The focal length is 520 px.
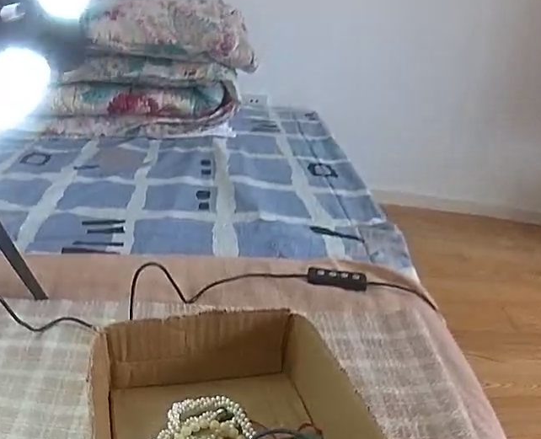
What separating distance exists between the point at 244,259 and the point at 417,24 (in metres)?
1.268

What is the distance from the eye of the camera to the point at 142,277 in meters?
0.562

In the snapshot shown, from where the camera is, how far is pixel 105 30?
1.031 m

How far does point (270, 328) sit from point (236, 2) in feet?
4.392

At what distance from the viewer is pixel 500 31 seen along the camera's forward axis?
5.137ft

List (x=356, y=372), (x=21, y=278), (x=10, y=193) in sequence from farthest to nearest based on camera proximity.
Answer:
(x=10, y=193) → (x=21, y=278) → (x=356, y=372)

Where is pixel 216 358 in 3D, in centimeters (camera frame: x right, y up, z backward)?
(-4.5, -11.4, -41.4)

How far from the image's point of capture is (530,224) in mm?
1837

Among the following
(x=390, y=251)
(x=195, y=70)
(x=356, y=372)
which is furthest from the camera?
(x=195, y=70)

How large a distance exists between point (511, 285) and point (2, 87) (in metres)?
1.369

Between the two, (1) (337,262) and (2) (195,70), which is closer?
(1) (337,262)

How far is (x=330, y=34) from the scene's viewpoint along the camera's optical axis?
5.143 feet

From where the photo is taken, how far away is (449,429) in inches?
14.82

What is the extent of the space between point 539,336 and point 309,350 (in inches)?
38.76

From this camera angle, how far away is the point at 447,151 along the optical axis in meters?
1.742

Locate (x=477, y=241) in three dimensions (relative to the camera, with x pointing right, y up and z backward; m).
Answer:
(0.677, -0.053, -1.609)

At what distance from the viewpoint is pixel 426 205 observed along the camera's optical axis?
181.9 cm

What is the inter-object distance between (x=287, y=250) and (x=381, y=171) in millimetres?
1143

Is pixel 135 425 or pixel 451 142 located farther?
pixel 451 142

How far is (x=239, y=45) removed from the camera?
1096mm

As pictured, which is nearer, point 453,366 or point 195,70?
point 453,366

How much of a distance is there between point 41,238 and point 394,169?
1.335 meters

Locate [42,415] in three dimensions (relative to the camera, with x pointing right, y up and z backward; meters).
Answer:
(-0.181, -0.150, -0.361)
